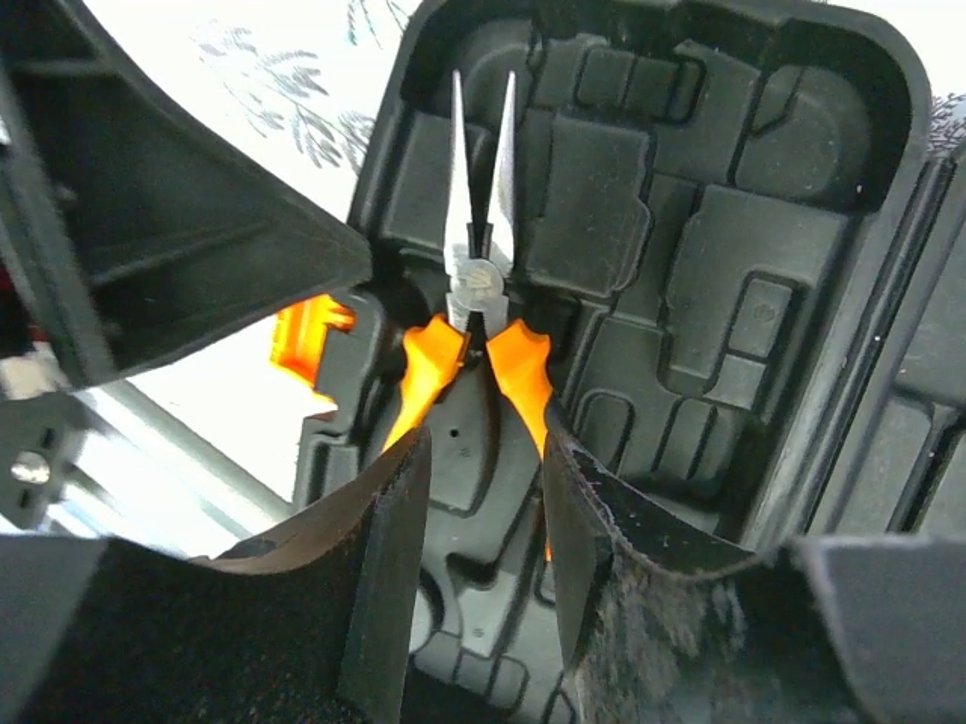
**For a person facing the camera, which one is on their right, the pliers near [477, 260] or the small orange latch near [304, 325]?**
The small orange latch

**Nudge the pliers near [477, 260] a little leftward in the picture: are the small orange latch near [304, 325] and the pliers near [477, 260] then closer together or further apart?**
Closer together

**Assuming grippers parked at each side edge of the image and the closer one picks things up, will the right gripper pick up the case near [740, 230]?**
Yes

